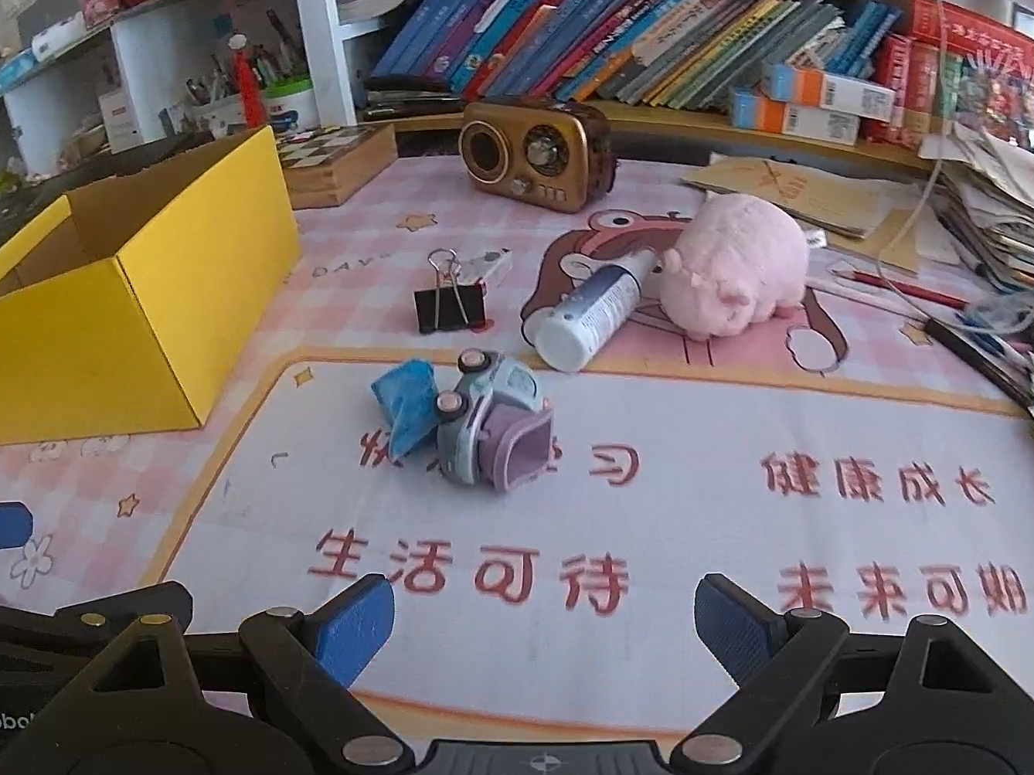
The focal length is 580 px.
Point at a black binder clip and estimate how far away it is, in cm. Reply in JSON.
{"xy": [448, 307], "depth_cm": 33.7}
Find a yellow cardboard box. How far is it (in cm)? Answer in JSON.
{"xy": [113, 317], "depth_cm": 23.2}
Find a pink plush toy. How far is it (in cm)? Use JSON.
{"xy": [736, 268], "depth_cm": 28.7}
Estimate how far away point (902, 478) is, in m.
0.25
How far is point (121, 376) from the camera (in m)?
0.26
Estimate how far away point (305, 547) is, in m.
0.24
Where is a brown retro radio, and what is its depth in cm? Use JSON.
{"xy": [543, 153], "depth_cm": 41.7}
